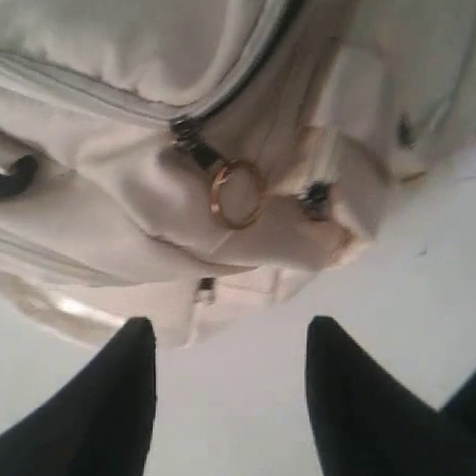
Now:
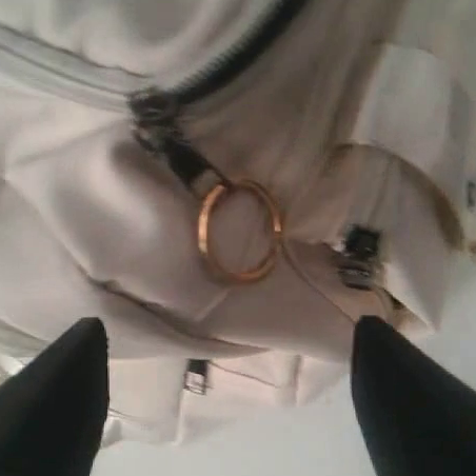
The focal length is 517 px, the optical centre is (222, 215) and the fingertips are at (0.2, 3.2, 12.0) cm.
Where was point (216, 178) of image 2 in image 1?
[222, 162]
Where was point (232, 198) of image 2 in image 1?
[232, 173]
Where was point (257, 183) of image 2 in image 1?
[248, 162]
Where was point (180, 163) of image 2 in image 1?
[200, 157]
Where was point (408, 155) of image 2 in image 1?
[349, 132]
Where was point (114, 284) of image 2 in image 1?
[162, 237]
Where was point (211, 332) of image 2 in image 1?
[219, 259]
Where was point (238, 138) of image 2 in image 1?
[235, 132]
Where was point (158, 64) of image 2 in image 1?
[188, 99]
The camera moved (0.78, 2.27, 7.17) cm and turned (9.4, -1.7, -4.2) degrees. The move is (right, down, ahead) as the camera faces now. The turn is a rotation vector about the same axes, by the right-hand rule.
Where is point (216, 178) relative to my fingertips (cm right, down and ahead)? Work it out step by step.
Same point in image 1: (222, 162)
Lens distortion: small
Without the rotation = (222, 162) rotated by (-9.4, 1.7, 4.2) degrees = (238, 248)
Shift in y = 248 − 178 = 70 px
Pixels from centre = 248 − 215 = 33 px
Depth = (focal length × move down − pixels from centre × move ahead) / shift = (517 × 2.27 − 33 × 7.17) / 70 = (1173.59 − 236.61) / 70 = 936.98 / 70 = 13.4 cm
Right of the camera = (x − centre x) × depth / focal length = (216 − 222) × 13.4 / 517 = -0.2 cm
Down from the camera = (y − centre y) × depth / focal length = (178 − 215) × 13.4 / 517 = -1.0 cm
Offset = (right, down, depth) − fingertips = (-0.2, -1.0, 13.4) − (0.2, 3.2, 12.0) = (-0.4, -4.2, 1.4) cm
Would closing now pinch that exact spot? no
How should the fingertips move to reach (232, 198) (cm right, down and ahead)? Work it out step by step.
Same point in image 1: (232, 173)
Lens distortion: small
Without the rotation = (232, 173) rotated by (-9.4, 1.7, 4.2) degrees = (247, 259)
Shift in y = 259 − 198 = 61 px
Pixels from centre = 259 − 215 = 44 px
Depth = (focal length × move down − pixels from centre × move ahead) / shift = (517 × 2.27 − 44 × 7.17) / 61 = (1173.59 − 315.48) / 61 = 858.11 / 61 = 14.1 cm
Right of the camera = (x − centre x) × depth / focal length = (232 − 222) × 14.1 / 517 = 0.3 cm
Down from the camera = (y − centre y) × depth / focal length = (198 − 215) × 14.1 / 517 = -0.5 cm
Offset = (right, down, depth) − fingertips = (0.3, -0.5, 14.1) − (0.2, 3.2, 12.0) = (0.1, -3.7, 2.1) cm
Would closing now pinch that exact spot? no
